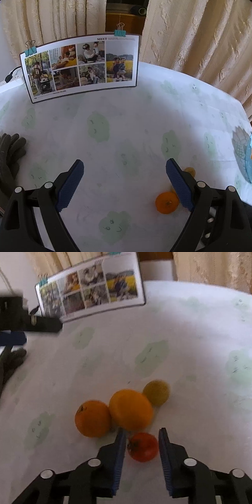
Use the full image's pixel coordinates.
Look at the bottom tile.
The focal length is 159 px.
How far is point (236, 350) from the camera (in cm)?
19.3
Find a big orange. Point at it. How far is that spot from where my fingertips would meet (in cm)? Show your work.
Where the fingertips would meet: at (142, 437), depth ≈ 12.9 cm
Big orange: at (131, 409), depth ≈ 13.9 cm
Forward = object depth − fingertip depth = 13.9 − 12.9 = 1.0 cm
Right of the fingertips ≈ -0.9 cm
Down from the fingertips ≈ -2.2 cm
Total distance = √(forward² + right² + down²) = √(1.0² + (-0.9)² + (-2.2)²) = 2.6 cm
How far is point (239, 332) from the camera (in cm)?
21.3
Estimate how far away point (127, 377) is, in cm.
20.1
